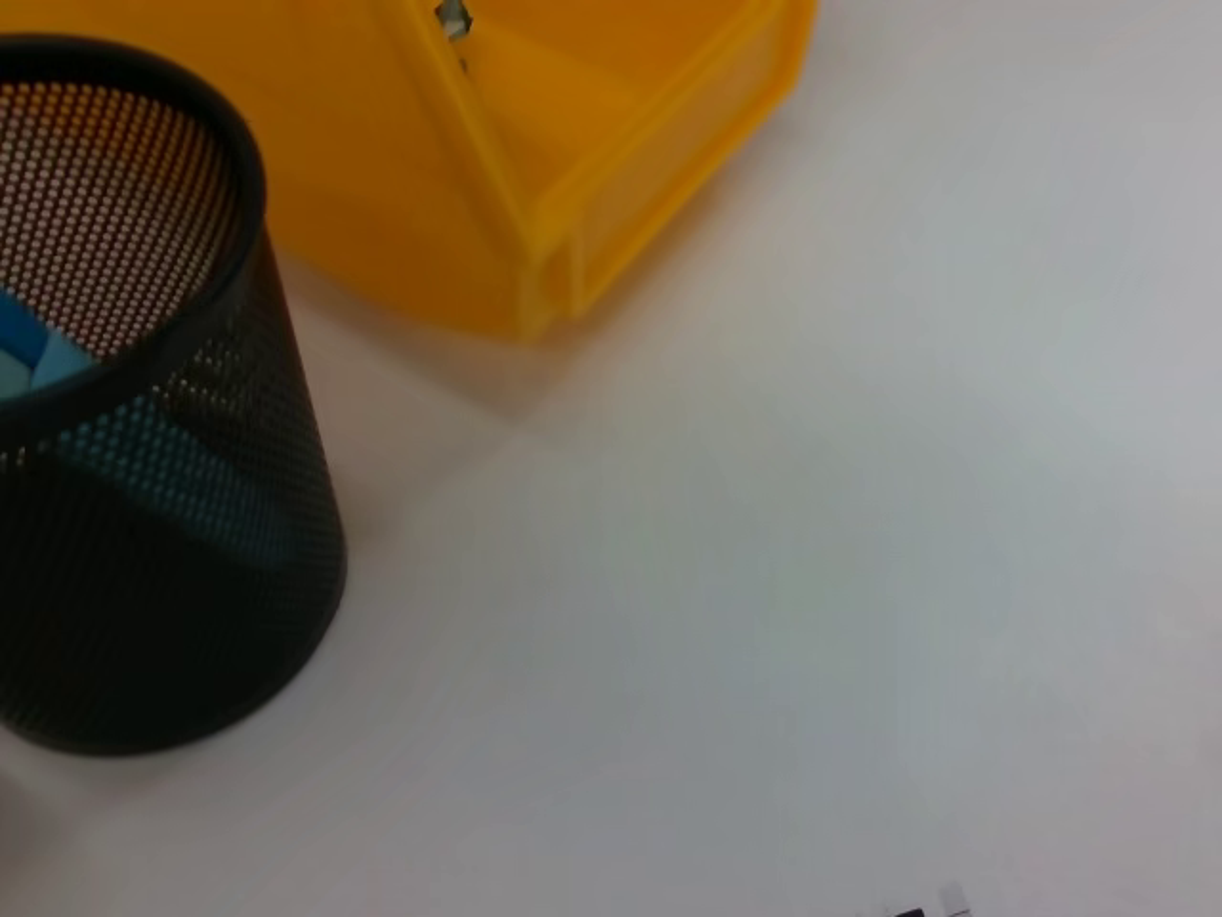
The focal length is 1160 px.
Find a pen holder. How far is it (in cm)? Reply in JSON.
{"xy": [153, 533], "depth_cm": 18.1}
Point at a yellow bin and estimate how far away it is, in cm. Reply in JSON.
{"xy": [571, 211], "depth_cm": 23.6}
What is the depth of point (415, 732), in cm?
23.3
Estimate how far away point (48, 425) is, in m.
0.152
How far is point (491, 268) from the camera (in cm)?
24.2
